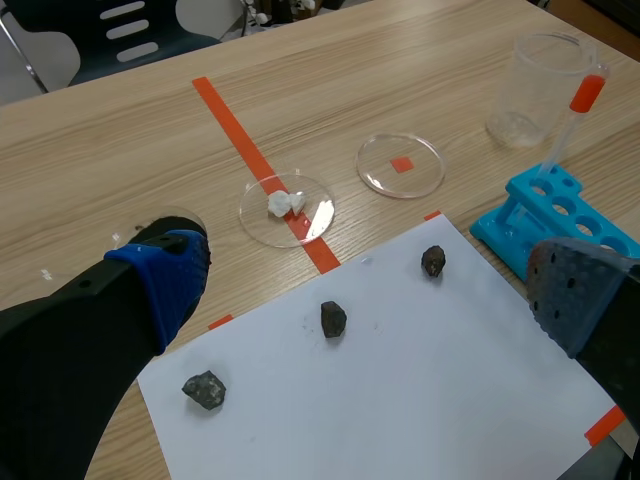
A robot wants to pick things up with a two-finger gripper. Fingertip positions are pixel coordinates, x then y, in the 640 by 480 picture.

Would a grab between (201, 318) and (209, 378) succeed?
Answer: No

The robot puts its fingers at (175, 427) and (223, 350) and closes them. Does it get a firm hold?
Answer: Yes

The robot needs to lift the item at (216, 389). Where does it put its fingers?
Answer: [[182, 417], [232, 369]]

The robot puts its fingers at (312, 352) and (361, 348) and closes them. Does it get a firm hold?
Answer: No

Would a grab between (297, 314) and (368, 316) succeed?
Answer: Yes

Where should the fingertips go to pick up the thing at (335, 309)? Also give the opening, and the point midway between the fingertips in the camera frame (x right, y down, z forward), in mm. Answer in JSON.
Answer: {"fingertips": [[307, 320], [359, 320]], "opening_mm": 40, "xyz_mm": [8, 57, 306]}

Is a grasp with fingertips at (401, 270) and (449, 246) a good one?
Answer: Yes

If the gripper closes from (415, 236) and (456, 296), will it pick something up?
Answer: Yes

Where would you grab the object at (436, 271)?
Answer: [[414, 275], [449, 257]]

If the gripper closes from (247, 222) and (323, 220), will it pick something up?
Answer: No

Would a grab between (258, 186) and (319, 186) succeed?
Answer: No

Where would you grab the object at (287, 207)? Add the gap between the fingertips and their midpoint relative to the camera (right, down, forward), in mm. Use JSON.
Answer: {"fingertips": [[283, 228], [288, 189]], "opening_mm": 46, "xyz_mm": [-35, -36, 367]}

